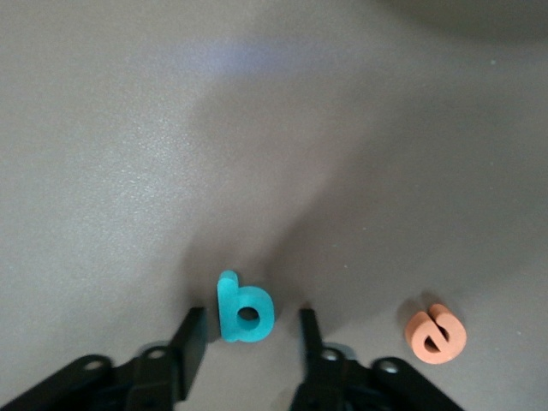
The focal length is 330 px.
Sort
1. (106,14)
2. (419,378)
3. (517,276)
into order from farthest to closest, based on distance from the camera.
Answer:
(517,276), (106,14), (419,378)

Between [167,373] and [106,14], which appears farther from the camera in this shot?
[106,14]

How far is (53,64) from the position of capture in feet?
0.429

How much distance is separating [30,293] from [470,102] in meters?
0.211

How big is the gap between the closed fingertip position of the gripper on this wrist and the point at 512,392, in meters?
0.134

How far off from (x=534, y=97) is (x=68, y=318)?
0.745 feet

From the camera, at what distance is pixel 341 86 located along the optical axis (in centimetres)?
13.3

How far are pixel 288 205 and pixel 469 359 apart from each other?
0.387 ft

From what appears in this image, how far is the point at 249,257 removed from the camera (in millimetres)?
149

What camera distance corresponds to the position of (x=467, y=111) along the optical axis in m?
0.135

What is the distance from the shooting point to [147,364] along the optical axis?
11.1 cm

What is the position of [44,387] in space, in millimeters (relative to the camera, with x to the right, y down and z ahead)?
(-69, 54, 98)

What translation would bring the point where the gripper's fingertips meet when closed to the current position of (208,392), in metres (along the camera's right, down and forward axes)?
(-0.023, 0.033, 0.001)

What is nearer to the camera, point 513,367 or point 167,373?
point 167,373

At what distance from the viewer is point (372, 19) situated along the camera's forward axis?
0.127m

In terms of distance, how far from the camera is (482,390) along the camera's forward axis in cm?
16.5

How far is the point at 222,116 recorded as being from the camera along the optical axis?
0.444ft

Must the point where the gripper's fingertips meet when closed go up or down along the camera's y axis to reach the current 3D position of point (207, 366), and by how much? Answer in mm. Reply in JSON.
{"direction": "down", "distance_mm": 18}

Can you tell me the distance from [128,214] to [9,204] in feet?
0.170

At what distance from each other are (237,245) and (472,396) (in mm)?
141

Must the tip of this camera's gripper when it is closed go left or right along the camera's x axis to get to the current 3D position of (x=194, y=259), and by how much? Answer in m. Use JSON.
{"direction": "left", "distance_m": 0.026}

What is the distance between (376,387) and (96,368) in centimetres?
9.0

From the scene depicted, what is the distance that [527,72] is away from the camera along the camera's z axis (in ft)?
0.429

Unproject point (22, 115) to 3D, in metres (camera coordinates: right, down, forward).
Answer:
(-0.104, -0.038, 0.135)

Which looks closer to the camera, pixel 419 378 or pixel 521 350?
pixel 419 378

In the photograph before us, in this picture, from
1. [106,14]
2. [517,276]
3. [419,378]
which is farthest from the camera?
[517,276]

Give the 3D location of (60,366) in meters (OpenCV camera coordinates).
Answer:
(-0.106, 0.079, 0.162)
